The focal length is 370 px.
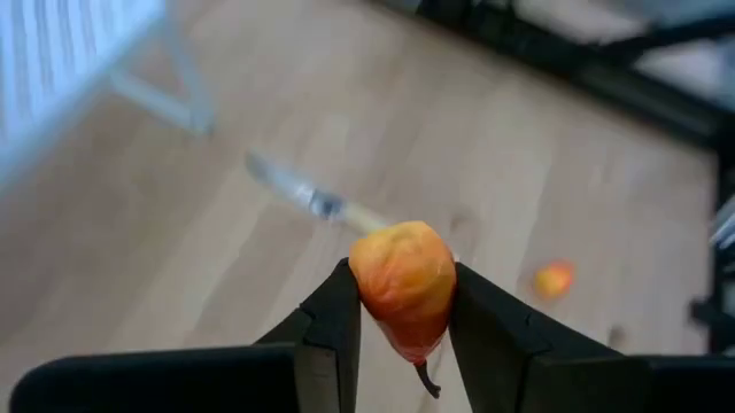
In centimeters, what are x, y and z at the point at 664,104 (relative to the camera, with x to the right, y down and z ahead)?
(34.6, -12.4, 43.2)

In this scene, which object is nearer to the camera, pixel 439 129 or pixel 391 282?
pixel 391 282

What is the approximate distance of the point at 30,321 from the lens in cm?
27.4

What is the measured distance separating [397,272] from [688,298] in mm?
408

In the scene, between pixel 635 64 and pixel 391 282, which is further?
pixel 635 64

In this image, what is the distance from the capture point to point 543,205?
0.374 meters

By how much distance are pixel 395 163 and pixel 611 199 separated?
233 millimetres

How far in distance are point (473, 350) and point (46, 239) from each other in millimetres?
357

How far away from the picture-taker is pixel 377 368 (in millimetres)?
295

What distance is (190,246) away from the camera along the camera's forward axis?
1.020 ft

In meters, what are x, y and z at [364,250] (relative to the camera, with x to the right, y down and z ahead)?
(-0.002, 0.010, 0.097)

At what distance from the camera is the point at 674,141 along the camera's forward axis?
1.418ft

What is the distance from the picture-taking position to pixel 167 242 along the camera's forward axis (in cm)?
30.9

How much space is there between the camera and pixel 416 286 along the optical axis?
3.55 inches

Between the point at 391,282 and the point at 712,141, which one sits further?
the point at 712,141

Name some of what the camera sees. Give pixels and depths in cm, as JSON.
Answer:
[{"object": "small orange-red fruit", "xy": [401, 282], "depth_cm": 9.0}]

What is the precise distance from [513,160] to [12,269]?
452mm

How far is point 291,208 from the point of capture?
33.5 centimetres
